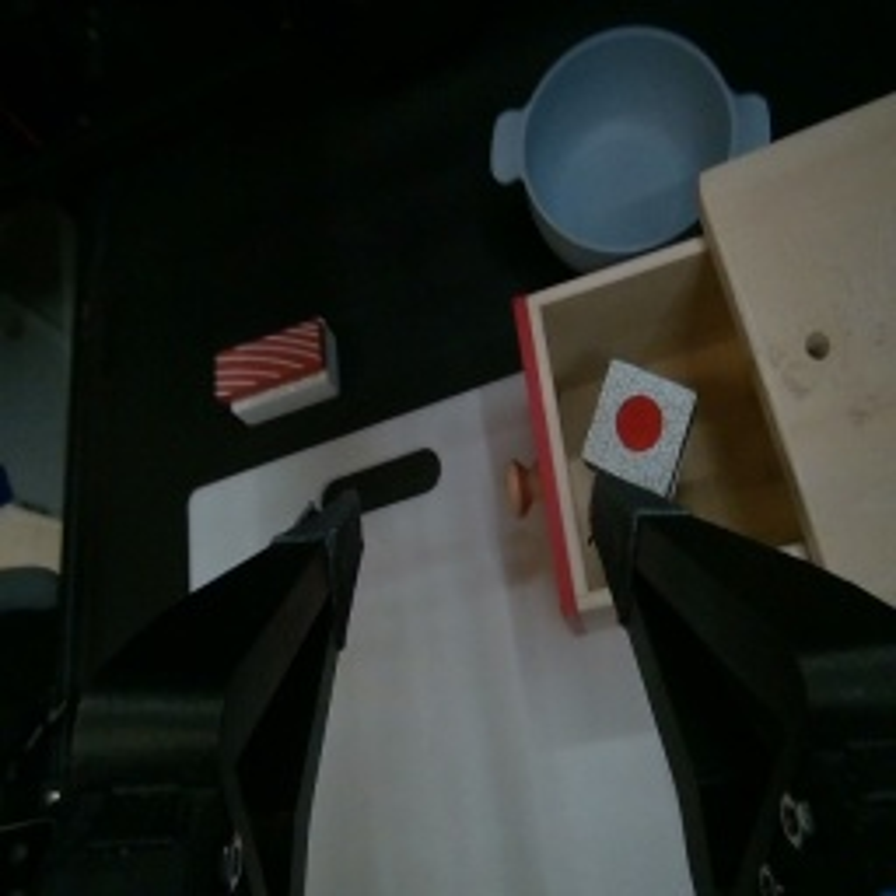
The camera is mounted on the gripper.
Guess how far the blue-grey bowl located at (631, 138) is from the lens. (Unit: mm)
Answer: 388 mm.
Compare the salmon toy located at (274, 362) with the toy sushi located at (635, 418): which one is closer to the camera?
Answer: The toy sushi.
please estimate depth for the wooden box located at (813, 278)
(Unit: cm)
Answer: 23 cm.
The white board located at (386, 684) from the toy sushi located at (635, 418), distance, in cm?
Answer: 19 cm.
